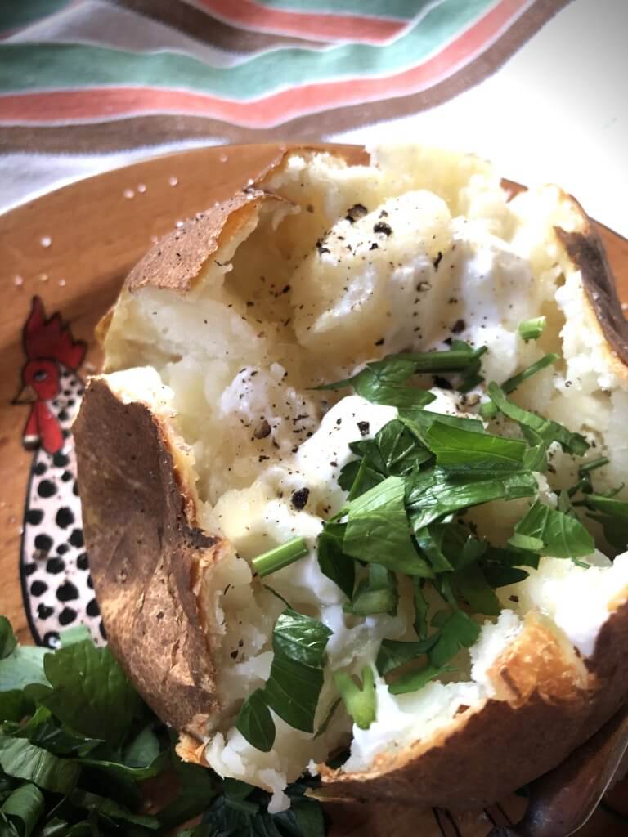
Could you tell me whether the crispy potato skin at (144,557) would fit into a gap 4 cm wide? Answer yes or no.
Yes
